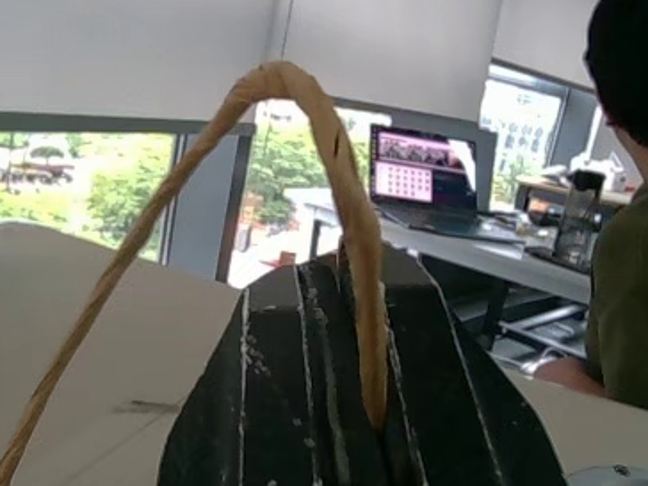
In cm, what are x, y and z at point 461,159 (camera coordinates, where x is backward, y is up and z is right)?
(-182.2, 21.4, 34.6)

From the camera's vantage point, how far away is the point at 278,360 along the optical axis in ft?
0.221

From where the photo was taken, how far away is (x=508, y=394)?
0.066 m

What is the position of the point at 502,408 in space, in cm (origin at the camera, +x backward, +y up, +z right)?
(-6.4, -1.5, 1.6)

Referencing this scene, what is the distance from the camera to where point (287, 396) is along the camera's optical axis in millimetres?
64

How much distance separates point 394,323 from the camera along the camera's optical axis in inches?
2.72

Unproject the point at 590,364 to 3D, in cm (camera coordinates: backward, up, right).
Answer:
(-85.3, -14.1, 30.9)

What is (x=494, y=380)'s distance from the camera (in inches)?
2.63

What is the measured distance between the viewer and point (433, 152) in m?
1.775

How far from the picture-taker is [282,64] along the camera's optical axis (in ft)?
0.237

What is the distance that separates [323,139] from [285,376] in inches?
0.91

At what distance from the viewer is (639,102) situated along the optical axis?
886 mm

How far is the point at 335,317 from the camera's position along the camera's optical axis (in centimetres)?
7.3
